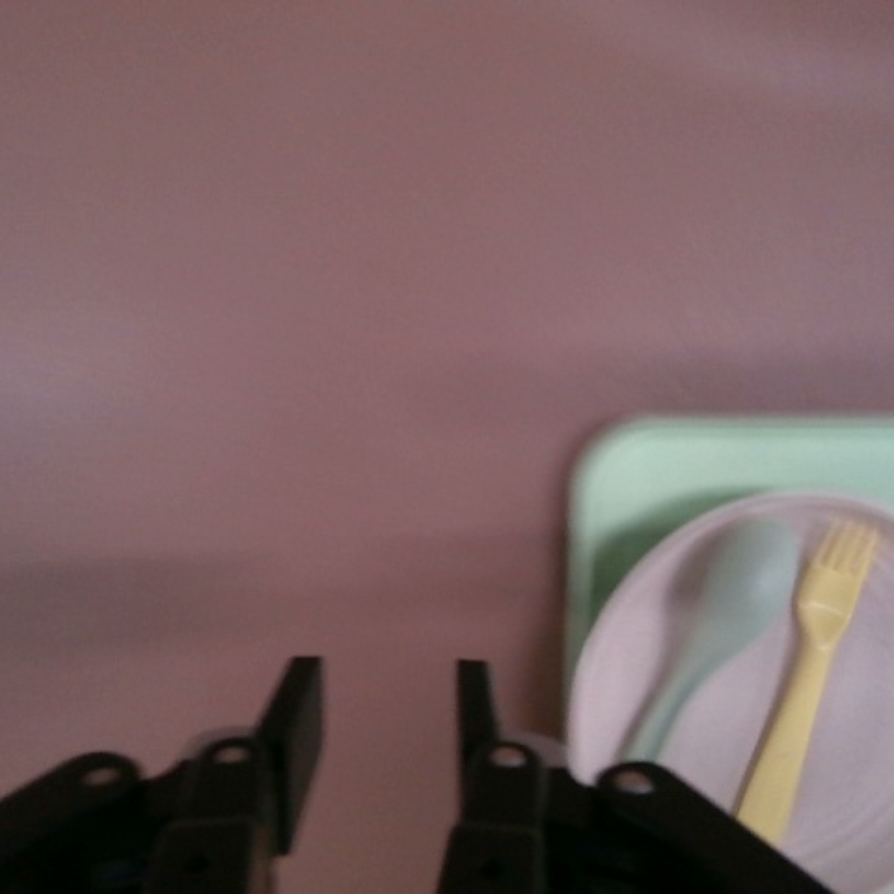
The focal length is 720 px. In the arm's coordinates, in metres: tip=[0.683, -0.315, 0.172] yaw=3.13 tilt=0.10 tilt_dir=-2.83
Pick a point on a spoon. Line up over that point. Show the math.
Spoon: at (755, 559)
Where the gripper would land: (375, 573)
Error right in the picture ≈ 0.168 m
Error up in the picture ≈ 0.005 m
Picture right, in the arm's axes = (cos(yaw), sin(yaw)) = (cos(3.13), sin(3.13)) = (-1.000, 0.012)
Picture up, in the arm's axes = (-sin(yaw), cos(yaw)) = (-0.012, -1.000)
Move = error right * picture right + error up * picture up = 0.168 * (-1.000, 0.012) + 0.005 * (-0.012, -1.000) = (-0.168, -0.003) m
New position = tip + move = (0.683, -0.315) + (-0.168, -0.003) = (0.515, -0.318) m
Distance to move = sqrt((-0.168)^2 + (-0.003)^2) = 0.168 m
Lined up to begin with (within 0.02 m)? 0.168 >= 0.02, so no
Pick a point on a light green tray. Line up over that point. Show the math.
Light green tray: at (652, 474)
Where the gripper would land: (375, 573)
Error right in the picture ≈ 0.126 m
Error up in the picture ≈ 0.043 m
Picture right, in the arm's axes = (cos(yaw), sin(yaw)) = (cos(3.13), sin(3.13)) = (-1.000, 0.012)
Picture up, in the arm's axes = (-sin(yaw), cos(yaw)) = (-0.012, -1.000)
Move = error right * picture right + error up * picture up = 0.126 * (-1.000, 0.012) + 0.043 * (-0.012, -1.000) = (-0.127, -0.041) m
New position = tip + move = (0.683, -0.315) + (-0.127, -0.041) = (0.556, -0.356) m
Distance to move = sqrt((-0.127)^2 + (-0.041)^2) = 0.133 m
Lined up to begin with (within 0.02 m)? 0.133 >= 0.02, so no
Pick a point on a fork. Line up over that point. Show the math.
Fork: at (833, 578)
Where the gripper would land: (375, 573)
Error right in the picture ≈ 0.207 m
Error up in the picture ≈ -0.006 m
Picture right, in the arm's axes = (cos(yaw), sin(yaw)) = (cos(3.13), sin(3.13)) = (-1.000, 0.012)
Picture up, in the arm's axes = (-sin(yaw), cos(yaw)) = (-0.012, -1.000)
Move = error right * picture right + error up * picture up = 0.207 * (-1.000, 0.012) + (-0.006) * (-0.012, -1.000) = (-0.207, 0.008) m
New position = tip + move = (0.683, -0.315) + (-0.207, 0.008) = (0.476, -0.307) m
Distance to move = sqrt((-0.207)^2 + 0.008^2) = 0.207 m
Lined up to begin with (within 0.02 m)? 0.207 >= 0.02, so no
